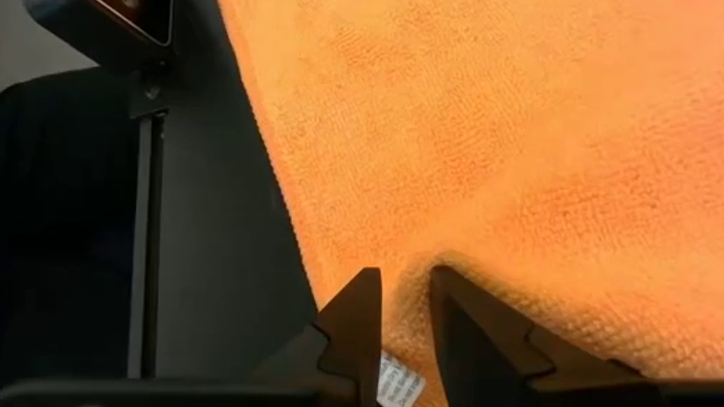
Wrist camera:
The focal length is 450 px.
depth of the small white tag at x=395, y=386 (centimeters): 11
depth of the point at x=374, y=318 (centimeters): 8
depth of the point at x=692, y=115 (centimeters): 10
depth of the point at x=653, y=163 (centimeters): 10
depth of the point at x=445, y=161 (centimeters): 12
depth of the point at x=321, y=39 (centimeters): 15
